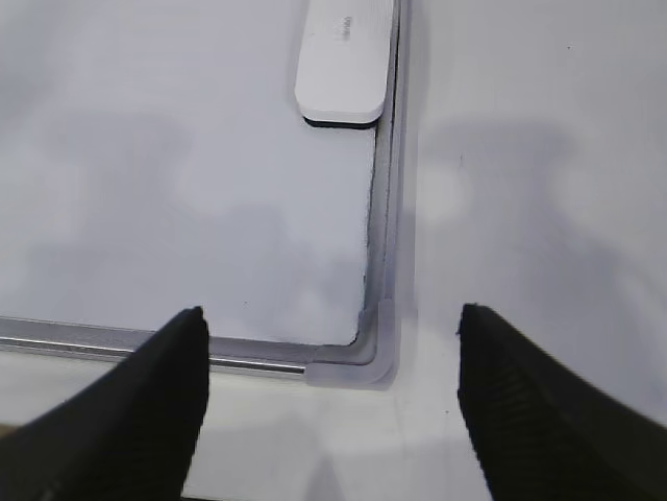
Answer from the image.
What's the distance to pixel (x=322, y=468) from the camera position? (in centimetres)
26.8 centimetres.
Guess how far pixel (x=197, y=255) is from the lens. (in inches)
12.6 inches.
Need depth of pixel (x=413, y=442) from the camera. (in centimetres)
27.2 centimetres.
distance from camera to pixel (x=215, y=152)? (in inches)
14.0 inches.
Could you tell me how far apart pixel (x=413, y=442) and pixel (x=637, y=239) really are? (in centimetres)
18.7 centimetres.
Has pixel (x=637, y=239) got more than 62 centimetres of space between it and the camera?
No.
